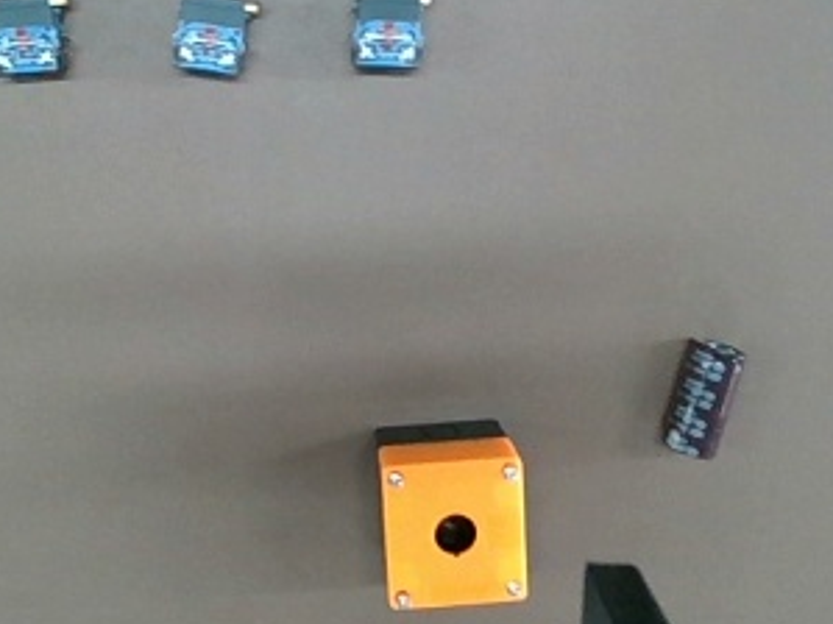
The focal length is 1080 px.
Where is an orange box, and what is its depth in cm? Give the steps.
Position in the image: (449, 474)
Edge pixels: (448, 423), (460, 601)
Size in pixels = √((460 − 448)² + (601 − 423)²) = 178 px
True size ≈ 9.3 cm
Depth = focal length × true size / size in pixels = 1080 × 9.3 / 178 = 56.4 cm
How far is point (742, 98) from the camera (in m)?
0.593
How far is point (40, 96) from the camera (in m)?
0.580
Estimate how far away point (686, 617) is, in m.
0.630
